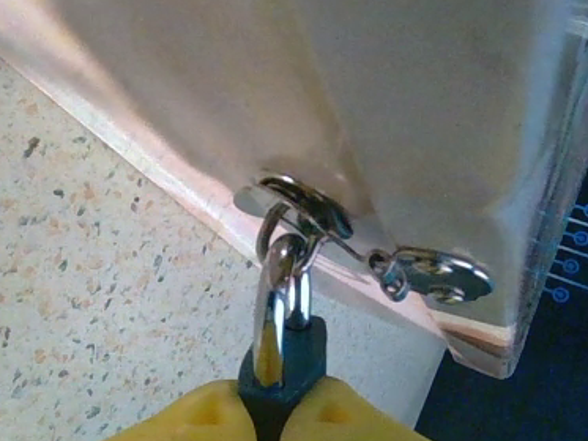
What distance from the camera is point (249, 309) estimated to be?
0.22 meters

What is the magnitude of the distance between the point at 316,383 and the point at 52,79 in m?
0.07

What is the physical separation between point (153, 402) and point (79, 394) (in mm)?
36

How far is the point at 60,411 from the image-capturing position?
5.67 inches

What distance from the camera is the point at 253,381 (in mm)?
86

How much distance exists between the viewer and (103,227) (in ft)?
0.44

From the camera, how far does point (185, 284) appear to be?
174 mm

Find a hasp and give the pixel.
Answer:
(300, 205)

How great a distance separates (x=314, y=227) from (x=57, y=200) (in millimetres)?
58

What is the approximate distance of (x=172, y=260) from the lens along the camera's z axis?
165 millimetres

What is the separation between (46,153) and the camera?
0.11m

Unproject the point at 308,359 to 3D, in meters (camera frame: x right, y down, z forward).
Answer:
(0.002, 0.020, 0.088)

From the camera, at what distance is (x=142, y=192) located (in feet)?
0.47

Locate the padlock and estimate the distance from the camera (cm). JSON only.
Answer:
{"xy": [282, 361], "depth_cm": 8.6}

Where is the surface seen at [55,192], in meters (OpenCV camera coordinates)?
(-0.047, -0.006, 0.120)

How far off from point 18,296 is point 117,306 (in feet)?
0.11
